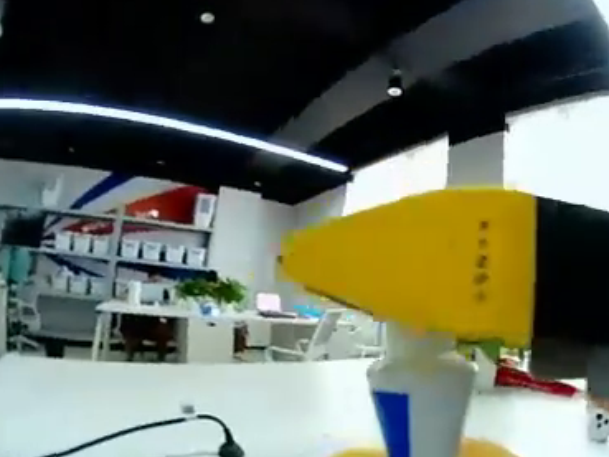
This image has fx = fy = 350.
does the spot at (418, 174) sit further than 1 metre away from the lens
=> yes
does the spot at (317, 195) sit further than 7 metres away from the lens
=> no
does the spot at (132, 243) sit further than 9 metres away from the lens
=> no
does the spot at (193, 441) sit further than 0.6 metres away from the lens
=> no
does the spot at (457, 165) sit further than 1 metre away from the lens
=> yes
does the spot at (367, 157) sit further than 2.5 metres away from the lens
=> yes
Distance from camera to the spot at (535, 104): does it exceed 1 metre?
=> yes
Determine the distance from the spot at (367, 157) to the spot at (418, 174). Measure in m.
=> about 0.94 metres
